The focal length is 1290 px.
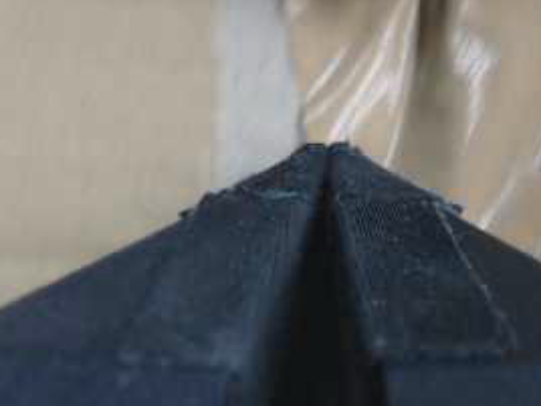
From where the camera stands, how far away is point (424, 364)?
0.07 metres

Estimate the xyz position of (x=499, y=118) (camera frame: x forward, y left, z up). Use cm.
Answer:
(14.3, -2.6, 0.9)

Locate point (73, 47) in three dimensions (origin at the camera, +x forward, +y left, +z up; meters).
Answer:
(0.150, 0.023, 0.018)

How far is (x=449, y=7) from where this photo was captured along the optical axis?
0.15 meters

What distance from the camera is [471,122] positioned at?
5.70 inches

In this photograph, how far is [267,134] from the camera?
14.4 cm

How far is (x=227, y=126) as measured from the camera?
14.5 cm

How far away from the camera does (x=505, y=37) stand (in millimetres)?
147

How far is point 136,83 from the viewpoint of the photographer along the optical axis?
148 mm

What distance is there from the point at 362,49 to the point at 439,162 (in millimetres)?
19

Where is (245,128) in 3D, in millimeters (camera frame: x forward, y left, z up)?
(145, 3, 8)

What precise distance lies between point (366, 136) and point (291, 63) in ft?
0.06

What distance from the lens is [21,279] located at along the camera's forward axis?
0.14 m

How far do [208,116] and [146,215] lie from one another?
0.045ft

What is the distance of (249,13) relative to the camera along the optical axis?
0.495 ft

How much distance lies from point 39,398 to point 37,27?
0.09m
